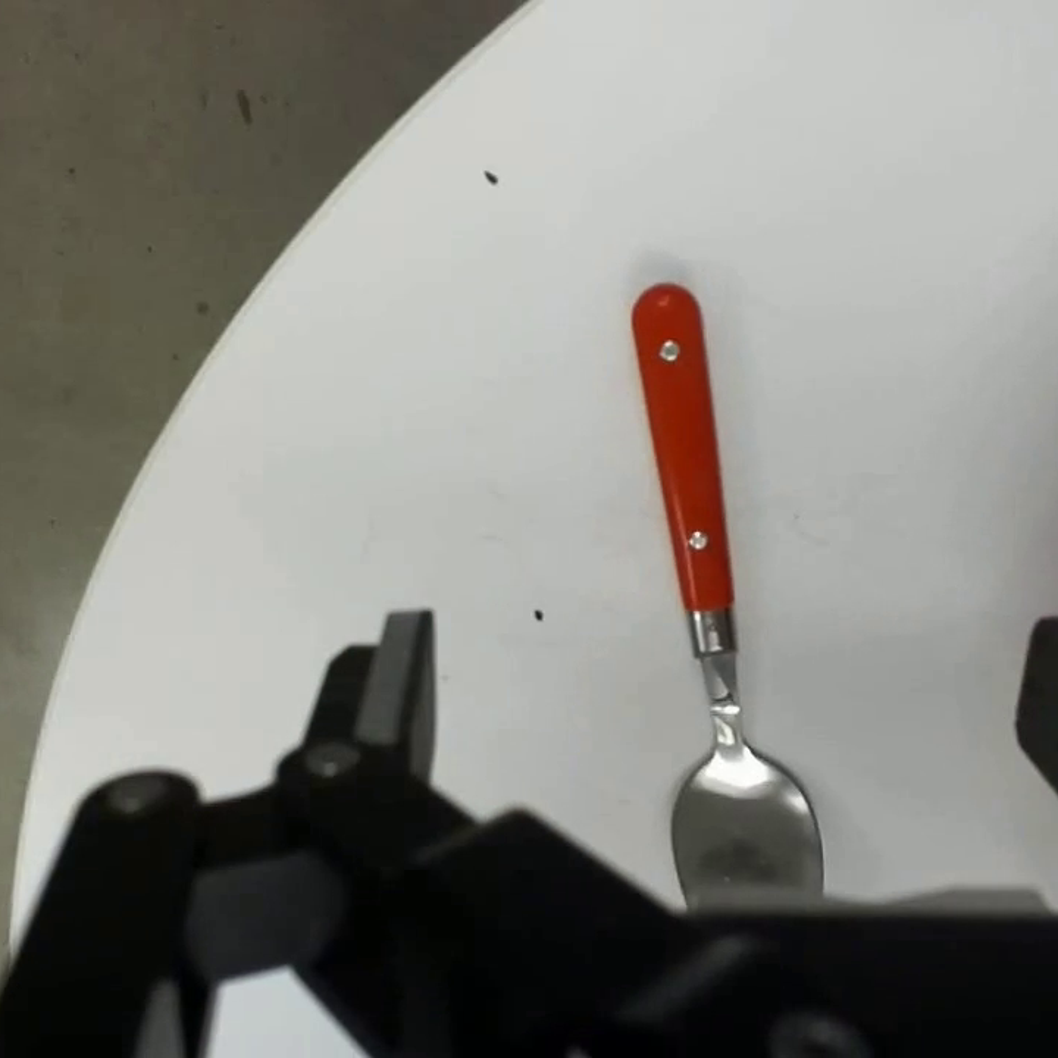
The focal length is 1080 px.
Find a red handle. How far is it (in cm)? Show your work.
Position in the image: (669, 325)
Endpoints: (661, 284), (710, 609)
Size in pixels = √((710 - 661)² + (609 - 284)²) = 329 px
Physical size ≈ 8.6 cm
Distance from the camera = focal length · physical size / size in pixels = 1080 · 8.6 / 329 = 28.2 cm
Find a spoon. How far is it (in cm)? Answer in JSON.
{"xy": [747, 839], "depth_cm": 31.2}
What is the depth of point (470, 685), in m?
0.32
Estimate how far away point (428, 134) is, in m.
0.28
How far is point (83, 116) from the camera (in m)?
1.05
